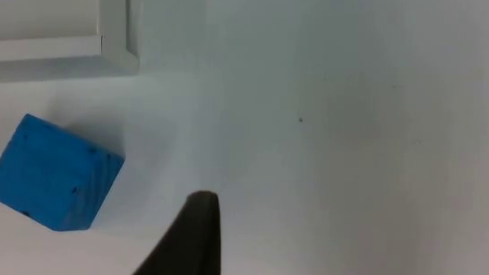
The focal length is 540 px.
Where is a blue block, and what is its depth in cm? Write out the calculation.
Pixel: (51, 175)
Edge pixels: (5, 150), (102, 201)
Span in the image = √((102 - 5)² + (201 - 150)²) = 110 px
Actual span ≈ 6.5 cm
Depth = focal length · actual span / span in the image = 540 · 6.5 / 110 = 31.9 cm
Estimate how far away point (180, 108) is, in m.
0.358
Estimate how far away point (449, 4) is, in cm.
36.0
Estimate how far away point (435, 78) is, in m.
0.348
